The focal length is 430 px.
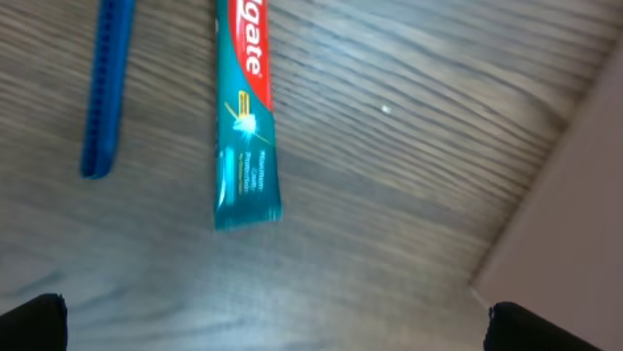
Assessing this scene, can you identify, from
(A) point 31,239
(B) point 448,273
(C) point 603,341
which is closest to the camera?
(C) point 603,341

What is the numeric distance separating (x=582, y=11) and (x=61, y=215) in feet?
0.86

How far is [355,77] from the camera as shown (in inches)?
7.76

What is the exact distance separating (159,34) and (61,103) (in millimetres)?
53

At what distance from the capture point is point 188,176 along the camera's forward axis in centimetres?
19.7

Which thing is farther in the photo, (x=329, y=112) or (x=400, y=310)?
(x=400, y=310)

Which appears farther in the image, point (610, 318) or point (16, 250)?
point (16, 250)

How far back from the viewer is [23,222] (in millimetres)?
190

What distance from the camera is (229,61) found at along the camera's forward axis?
0.557 feet

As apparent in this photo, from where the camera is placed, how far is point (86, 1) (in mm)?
170

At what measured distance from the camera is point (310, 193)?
0.21m

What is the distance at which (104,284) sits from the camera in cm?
20.5

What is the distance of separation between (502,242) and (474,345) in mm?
65

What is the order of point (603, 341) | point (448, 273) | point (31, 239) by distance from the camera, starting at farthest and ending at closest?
point (448, 273)
point (31, 239)
point (603, 341)

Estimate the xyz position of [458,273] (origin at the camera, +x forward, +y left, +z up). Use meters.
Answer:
(0.234, -0.077, -0.052)

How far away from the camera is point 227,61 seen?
0.558 ft

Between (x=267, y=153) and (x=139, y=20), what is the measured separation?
0.259 ft

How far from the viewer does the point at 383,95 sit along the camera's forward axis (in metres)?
0.20

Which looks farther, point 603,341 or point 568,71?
point 568,71

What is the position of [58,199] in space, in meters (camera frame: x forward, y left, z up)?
(0.190, 0.117, -0.011)

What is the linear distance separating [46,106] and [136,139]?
1.60 inches

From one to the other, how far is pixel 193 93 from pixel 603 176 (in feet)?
0.59

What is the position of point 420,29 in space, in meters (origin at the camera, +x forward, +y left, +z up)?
(0.196, -0.049, 0.066)
